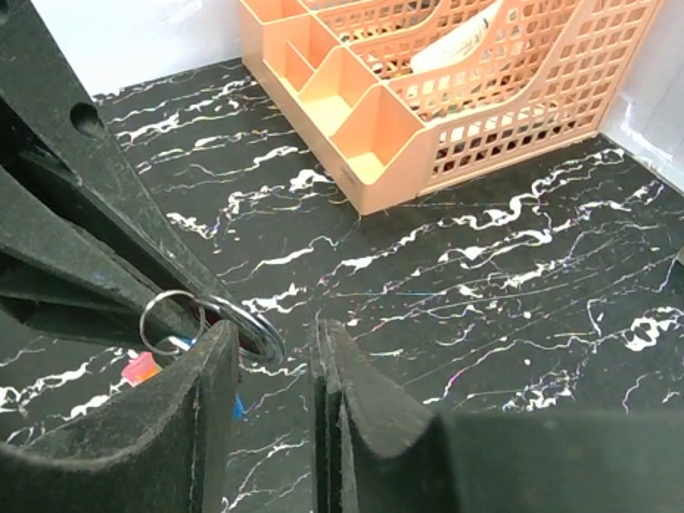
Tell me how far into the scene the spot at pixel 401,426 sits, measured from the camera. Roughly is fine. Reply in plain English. The camera's distance to the spot at pixel 401,426 comes out to 0.08 metres.
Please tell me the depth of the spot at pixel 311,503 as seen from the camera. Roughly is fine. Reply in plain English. In this image, the depth of the spot at pixel 311,503 is roughly 0.40 metres.
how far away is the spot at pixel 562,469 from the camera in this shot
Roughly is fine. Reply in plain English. The camera sees the spot at pixel 562,469 at a depth of 0.03 metres.
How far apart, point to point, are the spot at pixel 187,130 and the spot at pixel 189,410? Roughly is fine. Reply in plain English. The spot at pixel 187,130 and the spot at pixel 189,410 are 0.62 metres apart.
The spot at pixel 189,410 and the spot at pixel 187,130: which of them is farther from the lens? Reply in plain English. From the camera's viewpoint, the farther of the spot at pixel 189,410 and the spot at pixel 187,130 is the spot at pixel 187,130.
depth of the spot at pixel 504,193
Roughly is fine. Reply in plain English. The spot at pixel 504,193 has a depth from the camera of 0.62 metres.
